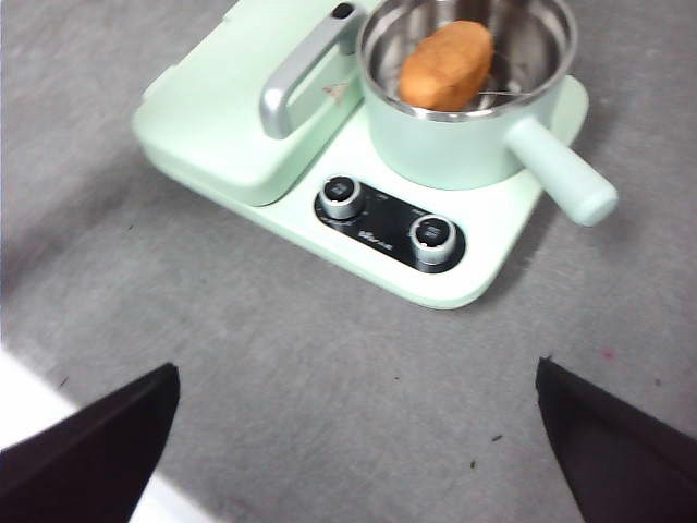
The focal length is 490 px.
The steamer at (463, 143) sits 35.0 centimetres from the camera.
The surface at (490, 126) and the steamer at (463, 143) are 2.2 centimetres apart.
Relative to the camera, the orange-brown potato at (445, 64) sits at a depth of 35.4 centimetres.
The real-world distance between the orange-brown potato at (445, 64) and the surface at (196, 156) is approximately 21.3 centimetres.
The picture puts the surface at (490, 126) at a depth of 33.8 centimetres.
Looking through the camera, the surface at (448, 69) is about 35.3 centimetres away.
